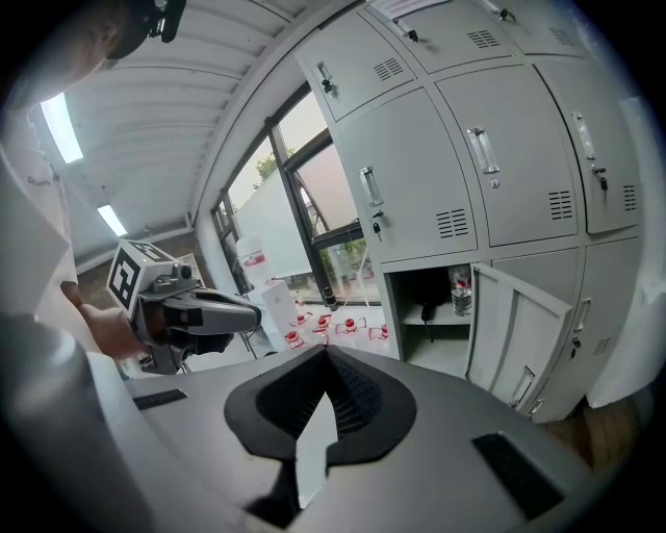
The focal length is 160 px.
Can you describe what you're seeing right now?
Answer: I see a room with grey metal lockers, one of them open, next to a window with large red-capped bottles below it, while a person on the left holds a gripper device.
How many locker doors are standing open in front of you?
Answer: Just one
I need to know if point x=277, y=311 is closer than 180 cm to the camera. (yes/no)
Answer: yes
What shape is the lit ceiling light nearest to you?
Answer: It is a long, narrow rectangle.
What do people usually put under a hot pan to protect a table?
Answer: A trivet or heat-proof mat
